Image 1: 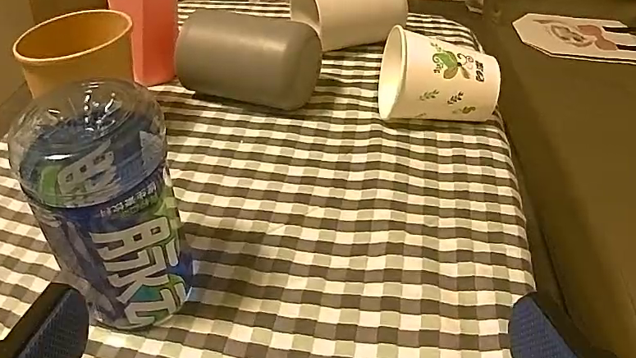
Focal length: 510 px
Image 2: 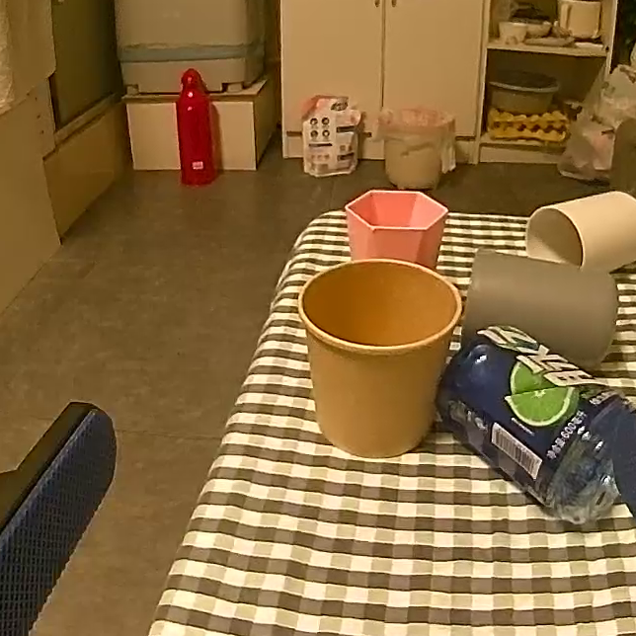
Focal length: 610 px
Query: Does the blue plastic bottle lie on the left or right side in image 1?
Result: Left
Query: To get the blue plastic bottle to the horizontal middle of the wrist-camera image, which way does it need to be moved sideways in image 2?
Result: Left
